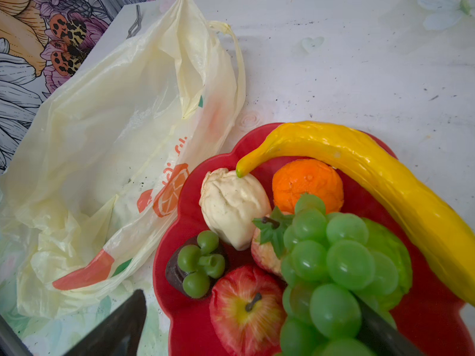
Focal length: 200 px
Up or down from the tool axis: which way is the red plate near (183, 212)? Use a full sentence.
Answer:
In the gripper's own frame, pointing straight at the red plate near (183, 212) requires the gripper to move down.
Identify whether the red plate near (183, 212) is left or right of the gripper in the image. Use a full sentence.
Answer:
Relative to my fingers, the red plate near (183, 212) is on my left.
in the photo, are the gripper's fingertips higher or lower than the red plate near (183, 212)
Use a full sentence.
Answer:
In the photo, the gripper's fingertips appear lower than the red plate near (183, 212).
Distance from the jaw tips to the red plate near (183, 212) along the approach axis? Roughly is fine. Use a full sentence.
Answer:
Along the gripper's pointing direction, the red plate near (183, 212) lies ahead of the fingertips by 12 cm.
